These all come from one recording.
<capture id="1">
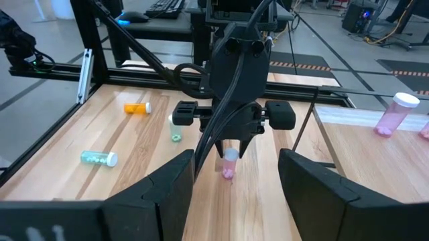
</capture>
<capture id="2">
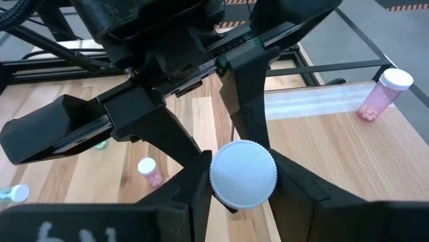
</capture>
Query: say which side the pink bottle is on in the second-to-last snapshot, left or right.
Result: right
